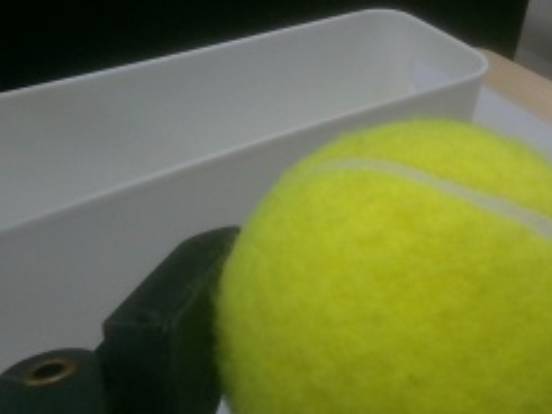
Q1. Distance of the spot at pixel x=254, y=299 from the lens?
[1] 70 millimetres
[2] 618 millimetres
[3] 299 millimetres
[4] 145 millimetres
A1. [1]

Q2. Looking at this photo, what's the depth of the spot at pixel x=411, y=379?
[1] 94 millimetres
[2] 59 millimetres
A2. [2]

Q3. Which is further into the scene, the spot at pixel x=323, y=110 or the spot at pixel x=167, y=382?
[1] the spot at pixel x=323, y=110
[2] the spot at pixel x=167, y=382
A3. [1]

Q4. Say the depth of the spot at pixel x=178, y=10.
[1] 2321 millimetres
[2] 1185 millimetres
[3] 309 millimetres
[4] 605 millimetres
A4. [2]

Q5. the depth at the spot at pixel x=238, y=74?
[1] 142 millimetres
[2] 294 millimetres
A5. [2]

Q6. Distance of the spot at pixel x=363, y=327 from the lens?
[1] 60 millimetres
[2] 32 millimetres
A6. [1]

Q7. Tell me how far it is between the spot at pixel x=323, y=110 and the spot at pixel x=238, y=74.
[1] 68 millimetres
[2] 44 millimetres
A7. [1]

